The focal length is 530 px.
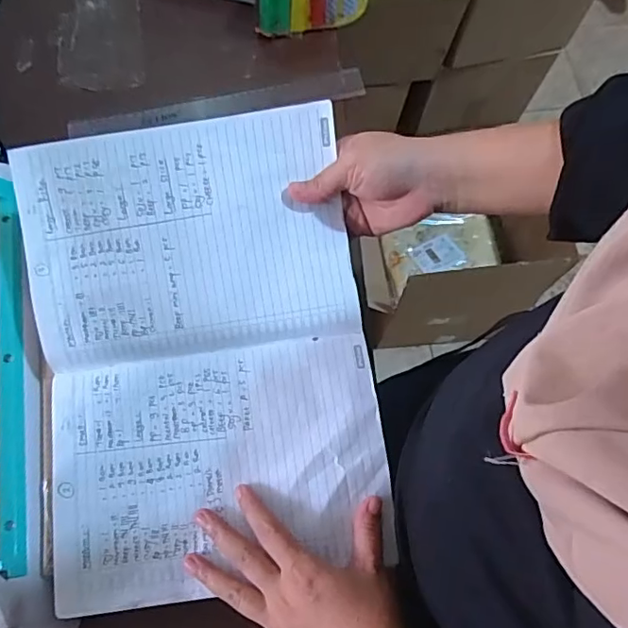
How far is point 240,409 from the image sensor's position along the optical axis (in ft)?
1.304

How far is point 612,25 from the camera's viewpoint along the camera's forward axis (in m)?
1.806

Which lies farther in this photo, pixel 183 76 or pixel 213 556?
pixel 183 76

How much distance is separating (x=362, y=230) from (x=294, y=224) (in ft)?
0.187

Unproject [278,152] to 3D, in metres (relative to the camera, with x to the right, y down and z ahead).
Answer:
(-0.029, -0.121, 0.420)

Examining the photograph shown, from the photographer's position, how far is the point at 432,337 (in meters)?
1.281

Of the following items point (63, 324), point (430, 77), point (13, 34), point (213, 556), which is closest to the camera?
point (213, 556)

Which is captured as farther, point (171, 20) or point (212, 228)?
point (171, 20)

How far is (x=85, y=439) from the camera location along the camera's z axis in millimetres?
376

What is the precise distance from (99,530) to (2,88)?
1.735 ft

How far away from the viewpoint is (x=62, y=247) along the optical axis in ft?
1.297

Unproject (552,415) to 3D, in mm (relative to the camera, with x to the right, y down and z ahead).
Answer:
(76, 33, 174)

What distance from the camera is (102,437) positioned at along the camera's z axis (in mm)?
379

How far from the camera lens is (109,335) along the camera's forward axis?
394 mm

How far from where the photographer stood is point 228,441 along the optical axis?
388mm

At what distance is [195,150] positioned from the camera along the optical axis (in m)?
0.413

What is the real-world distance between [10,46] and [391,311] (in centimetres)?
75.3

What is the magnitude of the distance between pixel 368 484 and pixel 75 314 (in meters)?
0.253

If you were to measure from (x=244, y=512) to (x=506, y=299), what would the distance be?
89.0cm

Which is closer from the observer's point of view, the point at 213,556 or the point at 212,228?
the point at 213,556

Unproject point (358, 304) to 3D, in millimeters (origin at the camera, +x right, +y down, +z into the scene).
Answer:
(34, -6, 423)

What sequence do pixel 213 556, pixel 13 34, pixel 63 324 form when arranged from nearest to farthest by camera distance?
1. pixel 213 556
2. pixel 63 324
3. pixel 13 34

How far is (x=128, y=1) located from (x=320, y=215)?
45.4 centimetres
